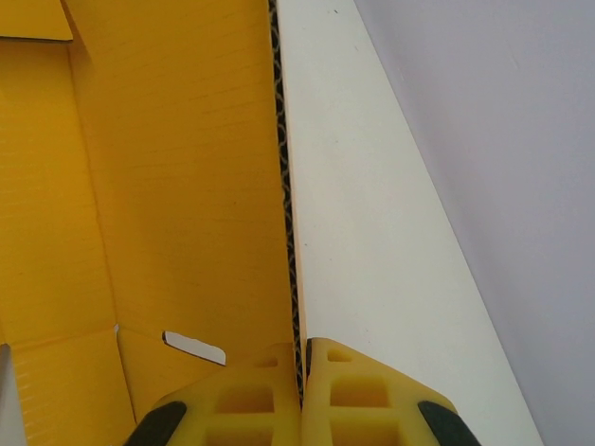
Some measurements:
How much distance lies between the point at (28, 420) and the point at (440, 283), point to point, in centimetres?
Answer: Estimated: 35.7 cm.
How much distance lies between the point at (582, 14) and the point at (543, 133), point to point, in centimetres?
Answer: Estimated: 10.2 cm.
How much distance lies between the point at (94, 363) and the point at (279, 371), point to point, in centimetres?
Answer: Estimated: 12.5 cm.
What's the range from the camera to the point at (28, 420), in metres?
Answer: Around 0.149 m.
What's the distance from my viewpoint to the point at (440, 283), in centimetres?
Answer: That's 39.2 cm.
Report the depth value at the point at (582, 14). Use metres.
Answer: Depth: 0.310 m.
